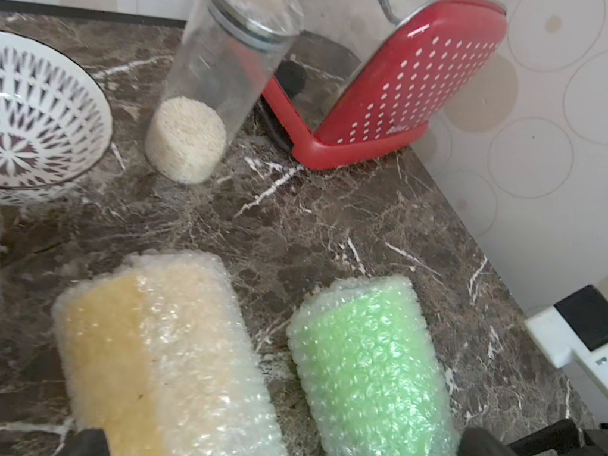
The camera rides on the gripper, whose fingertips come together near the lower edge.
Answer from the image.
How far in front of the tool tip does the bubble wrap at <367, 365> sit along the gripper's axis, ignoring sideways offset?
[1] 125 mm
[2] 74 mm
[1] 125 mm

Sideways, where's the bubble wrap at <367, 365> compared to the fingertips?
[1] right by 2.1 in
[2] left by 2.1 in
[1] right by 2.1 in

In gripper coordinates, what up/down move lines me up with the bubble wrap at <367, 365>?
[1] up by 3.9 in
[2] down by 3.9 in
[2] down by 3.9 in

